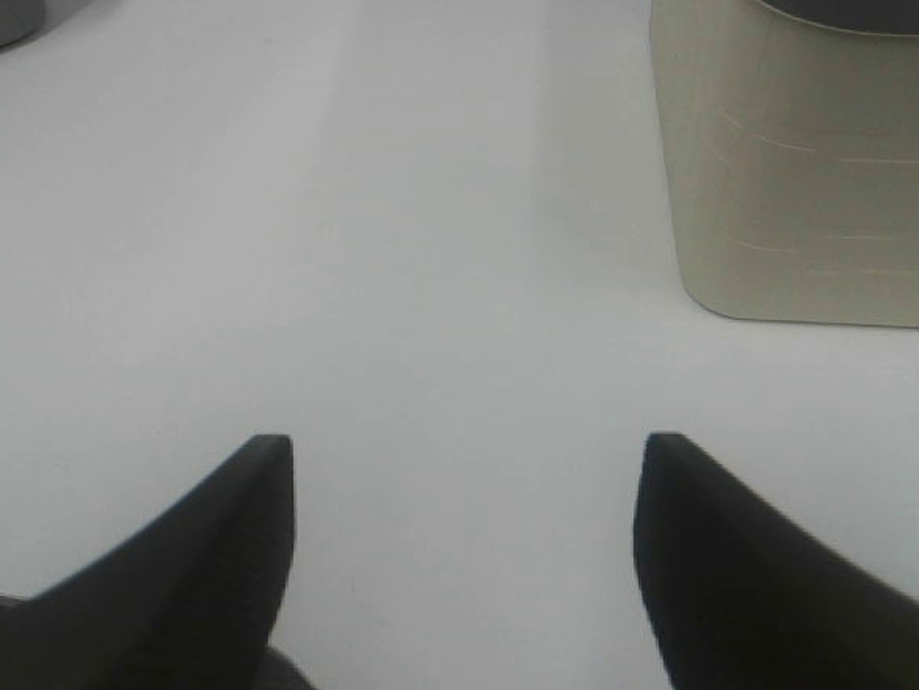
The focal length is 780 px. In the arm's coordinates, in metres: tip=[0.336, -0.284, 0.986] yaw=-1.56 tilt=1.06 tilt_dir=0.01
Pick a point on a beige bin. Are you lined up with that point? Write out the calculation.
Beige bin: pixel (810, 141)
Going straight down, the gripper lands: below the picture
Error right in the picture ~ 0.152 m
Error up in the picture ~ 0.207 m
Picture right, in the arm's axes = (cos(yaw), sin(yaw)) = (cos(-1.56), sin(-1.56)) = (0.011, -1.000)
Picture up, in the arm's axes = (-sin(yaw), cos(yaw)) = (1.000, 0.011)
Move = error right * picture right + error up * picture up = 0.152 * (0.011, -1.000) + 0.207 * (1.000, 0.011) = (0.209, -0.150) m
Target = tip + move = (0.336, -0.284) + (0.209, -0.150) = (0.545, -0.434) m
Distance to move = sqrt(0.209**2 + (-0.150)**2) = 0.257 m
Lined up (within 0.02 m)? 0.257 >= 0.02, so no
